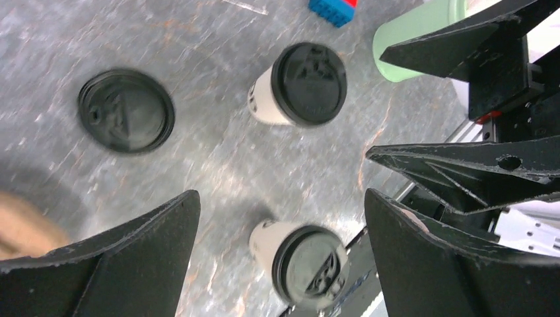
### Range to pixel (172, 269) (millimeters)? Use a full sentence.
The range from the camera to pixel (172, 269) is 112 millimeters.

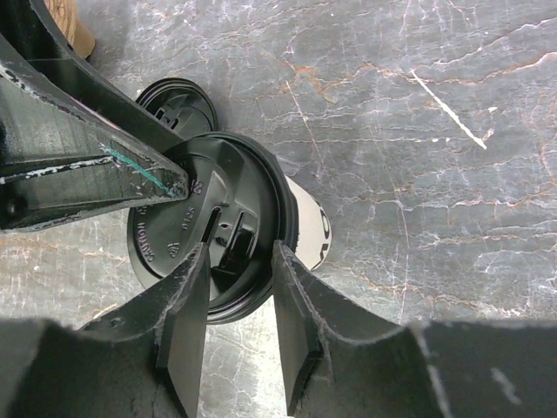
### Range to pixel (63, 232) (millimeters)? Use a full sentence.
The range from the camera to pixel (63, 232) is 380 millimeters.

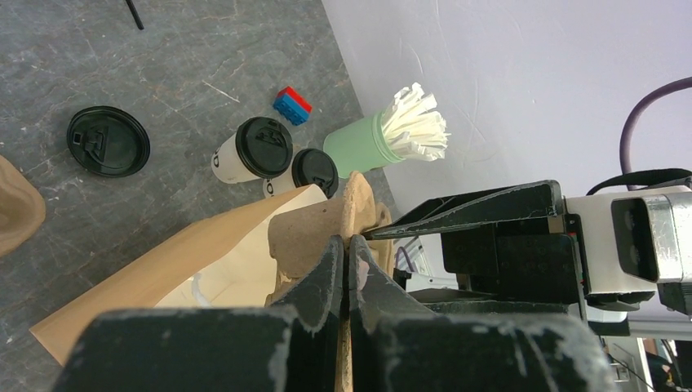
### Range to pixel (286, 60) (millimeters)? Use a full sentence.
The range from the camera to pixel (286, 60) is 724 millimeters.

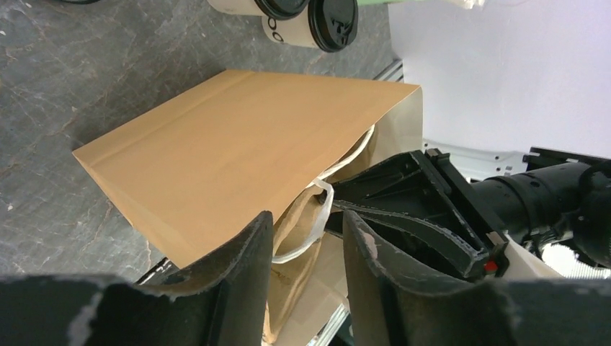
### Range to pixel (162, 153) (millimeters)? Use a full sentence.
The range from the camera to pixel (162, 153) is 261 millimeters.

